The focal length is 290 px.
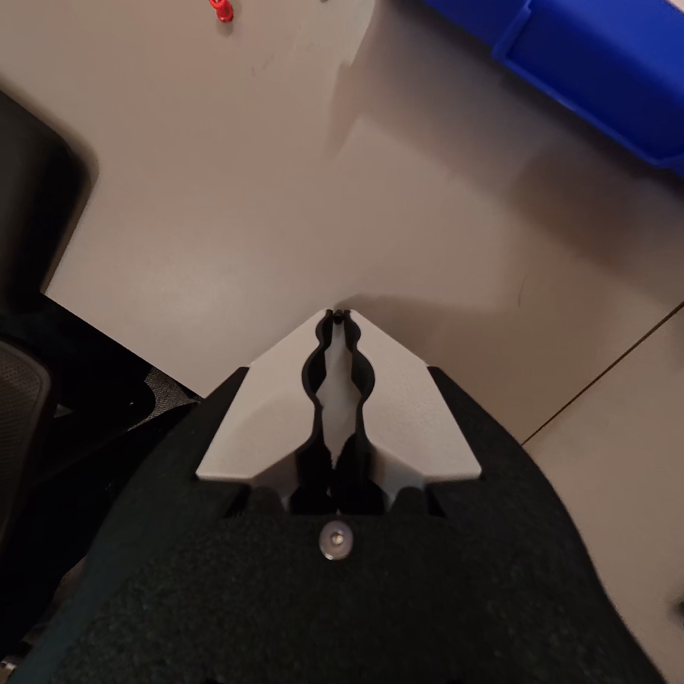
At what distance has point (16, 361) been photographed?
203 millimetres

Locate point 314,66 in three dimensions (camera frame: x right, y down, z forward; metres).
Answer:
(-0.012, -0.123, 0.128)

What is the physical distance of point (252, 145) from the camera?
13.8cm

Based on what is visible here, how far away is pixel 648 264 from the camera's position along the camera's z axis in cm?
14.6

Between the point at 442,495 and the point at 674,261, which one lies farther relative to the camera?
the point at 674,261

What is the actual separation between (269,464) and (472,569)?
0.043m

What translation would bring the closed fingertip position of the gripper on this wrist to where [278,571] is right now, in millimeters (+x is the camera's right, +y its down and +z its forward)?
(-9, 52, -106)

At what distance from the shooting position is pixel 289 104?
13.3 centimetres

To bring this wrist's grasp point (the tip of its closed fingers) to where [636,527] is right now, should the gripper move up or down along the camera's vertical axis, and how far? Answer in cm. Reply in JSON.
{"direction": "down", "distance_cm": 14.0}

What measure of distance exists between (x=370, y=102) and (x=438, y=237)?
0.068 m

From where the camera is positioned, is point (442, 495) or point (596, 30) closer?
point (442, 495)

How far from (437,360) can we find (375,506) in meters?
0.099

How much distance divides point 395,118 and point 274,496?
0.159 meters

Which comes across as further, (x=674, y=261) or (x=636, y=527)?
(x=636, y=527)

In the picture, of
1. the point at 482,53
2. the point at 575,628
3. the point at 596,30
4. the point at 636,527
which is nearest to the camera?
the point at 575,628

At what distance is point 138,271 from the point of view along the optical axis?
15.7 centimetres

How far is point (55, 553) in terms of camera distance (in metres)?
0.397

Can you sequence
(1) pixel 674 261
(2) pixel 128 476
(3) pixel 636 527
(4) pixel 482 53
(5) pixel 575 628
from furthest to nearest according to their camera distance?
(2) pixel 128 476 → (3) pixel 636 527 → (1) pixel 674 261 → (4) pixel 482 53 → (5) pixel 575 628

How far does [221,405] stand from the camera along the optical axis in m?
0.081

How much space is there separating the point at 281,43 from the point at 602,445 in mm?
275

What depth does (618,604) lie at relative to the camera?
0.703 feet

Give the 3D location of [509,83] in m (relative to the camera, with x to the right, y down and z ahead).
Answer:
(0.075, -0.114, 0.127)

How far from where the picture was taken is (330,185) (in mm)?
142

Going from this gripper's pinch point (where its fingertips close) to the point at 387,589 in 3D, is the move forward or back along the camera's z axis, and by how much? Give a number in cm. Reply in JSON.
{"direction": "back", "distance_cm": 10.8}

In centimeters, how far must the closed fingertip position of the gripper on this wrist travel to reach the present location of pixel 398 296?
3.3

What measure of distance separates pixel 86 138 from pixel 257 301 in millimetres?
110

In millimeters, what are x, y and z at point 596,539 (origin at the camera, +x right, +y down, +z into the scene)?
(175, 136, 198)
